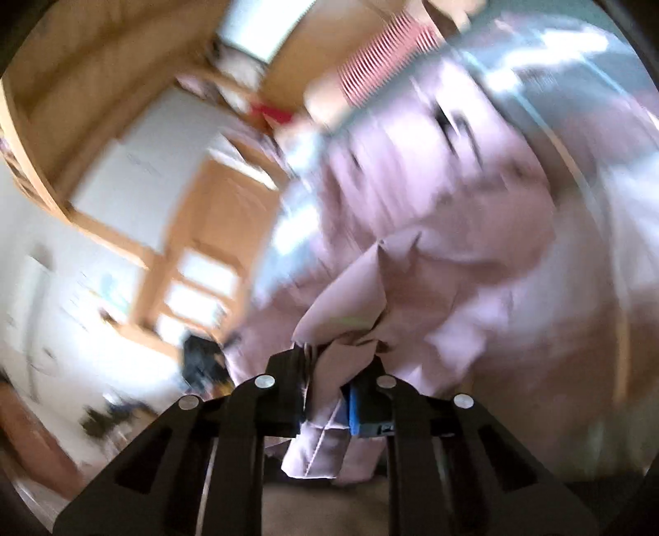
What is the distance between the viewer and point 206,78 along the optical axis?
1080 millimetres

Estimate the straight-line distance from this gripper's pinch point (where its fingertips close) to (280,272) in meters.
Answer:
0.768

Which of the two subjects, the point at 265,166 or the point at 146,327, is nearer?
the point at 146,327

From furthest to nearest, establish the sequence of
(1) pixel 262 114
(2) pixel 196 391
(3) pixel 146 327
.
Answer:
(1) pixel 262 114 → (3) pixel 146 327 → (2) pixel 196 391

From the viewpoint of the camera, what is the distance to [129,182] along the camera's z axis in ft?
4.412

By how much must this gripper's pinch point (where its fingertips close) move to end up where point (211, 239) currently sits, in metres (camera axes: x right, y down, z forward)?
(-0.482, -0.159, 0.861)

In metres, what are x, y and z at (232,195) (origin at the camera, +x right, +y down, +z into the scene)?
(-0.426, -0.335, 1.074)

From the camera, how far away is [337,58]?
978 mm

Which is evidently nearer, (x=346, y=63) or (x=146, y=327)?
(x=146, y=327)

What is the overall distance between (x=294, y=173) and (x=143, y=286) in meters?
0.908

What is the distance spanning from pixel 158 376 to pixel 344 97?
2.389 metres

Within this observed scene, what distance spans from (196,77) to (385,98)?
3.831 feet

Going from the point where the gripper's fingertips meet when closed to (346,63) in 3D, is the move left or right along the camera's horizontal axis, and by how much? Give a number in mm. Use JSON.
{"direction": "right", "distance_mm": 105}

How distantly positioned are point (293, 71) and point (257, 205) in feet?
2.655

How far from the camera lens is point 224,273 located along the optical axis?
3.263 feet

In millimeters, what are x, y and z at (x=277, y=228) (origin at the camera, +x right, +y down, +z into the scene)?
(-226, -190, 1163)

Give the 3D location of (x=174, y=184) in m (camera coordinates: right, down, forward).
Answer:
(-1.079, -0.602, 1.502)

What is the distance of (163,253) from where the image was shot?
0.868 m

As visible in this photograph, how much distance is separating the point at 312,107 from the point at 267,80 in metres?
0.419

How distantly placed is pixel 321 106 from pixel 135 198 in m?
1.388

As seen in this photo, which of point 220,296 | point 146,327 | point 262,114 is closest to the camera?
point 146,327

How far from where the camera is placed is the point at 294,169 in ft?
3.952

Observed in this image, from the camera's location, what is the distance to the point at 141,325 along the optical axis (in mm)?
771

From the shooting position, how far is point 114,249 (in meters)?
0.730

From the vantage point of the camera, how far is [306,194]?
101.1cm

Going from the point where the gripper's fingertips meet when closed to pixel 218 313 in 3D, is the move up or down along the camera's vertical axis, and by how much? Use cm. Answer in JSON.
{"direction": "down", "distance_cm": 14.4}
